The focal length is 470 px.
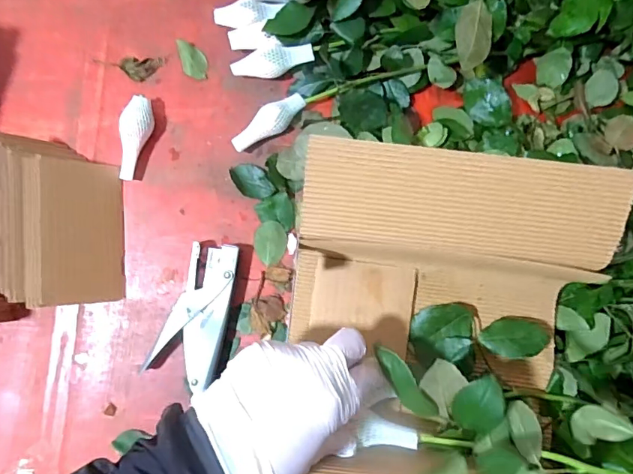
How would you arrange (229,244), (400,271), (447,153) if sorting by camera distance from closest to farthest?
(447,153), (400,271), (229,244)

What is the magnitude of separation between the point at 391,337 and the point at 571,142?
11.32 inches

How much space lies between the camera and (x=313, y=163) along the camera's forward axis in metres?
0.301

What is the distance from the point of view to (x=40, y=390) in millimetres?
476

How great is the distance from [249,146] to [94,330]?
24.8 centimetres

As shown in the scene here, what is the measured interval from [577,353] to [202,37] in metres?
0.480

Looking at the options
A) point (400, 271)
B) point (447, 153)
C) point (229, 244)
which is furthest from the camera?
point (229, 244)

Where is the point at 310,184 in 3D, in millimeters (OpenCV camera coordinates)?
(-4, -34, 304)

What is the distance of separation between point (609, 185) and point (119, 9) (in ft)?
1.645

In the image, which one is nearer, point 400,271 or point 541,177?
point 541,177

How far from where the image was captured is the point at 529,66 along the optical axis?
0.504 m

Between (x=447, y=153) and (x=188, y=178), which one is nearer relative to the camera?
(x=447, y=153)

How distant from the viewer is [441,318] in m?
0.374

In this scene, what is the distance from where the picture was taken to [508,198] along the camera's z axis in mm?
306

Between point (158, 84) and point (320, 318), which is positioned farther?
point (158, 84)

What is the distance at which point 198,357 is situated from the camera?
18.30 inches

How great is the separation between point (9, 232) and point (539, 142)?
0.531m

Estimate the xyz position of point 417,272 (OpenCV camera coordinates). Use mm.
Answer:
(82, 29, 380)

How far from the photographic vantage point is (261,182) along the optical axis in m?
0.501

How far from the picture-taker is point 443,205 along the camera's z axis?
0.308m

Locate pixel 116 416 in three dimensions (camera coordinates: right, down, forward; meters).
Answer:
(-0.204, 0.184, 0.481)

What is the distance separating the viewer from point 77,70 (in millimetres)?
506
